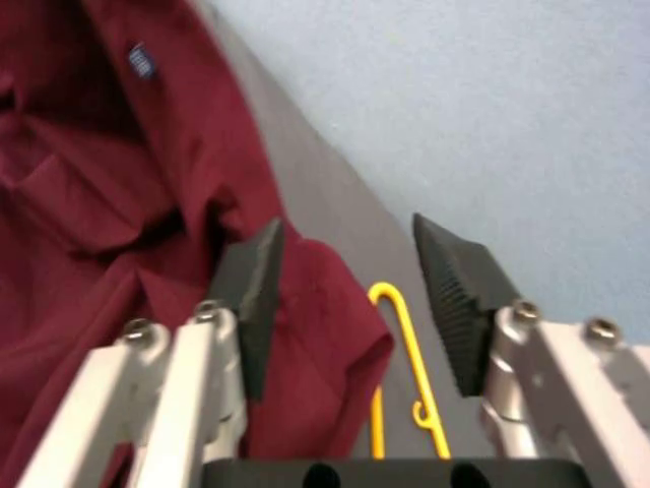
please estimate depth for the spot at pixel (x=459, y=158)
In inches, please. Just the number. 16.0
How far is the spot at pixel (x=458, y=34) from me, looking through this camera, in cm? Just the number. 35.8
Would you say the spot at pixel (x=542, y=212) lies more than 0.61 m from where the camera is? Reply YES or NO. NO.
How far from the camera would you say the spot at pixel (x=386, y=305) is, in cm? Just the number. 38.2
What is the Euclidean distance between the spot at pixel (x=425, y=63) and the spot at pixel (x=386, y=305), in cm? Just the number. 21.8
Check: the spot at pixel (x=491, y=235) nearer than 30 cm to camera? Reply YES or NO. NO.
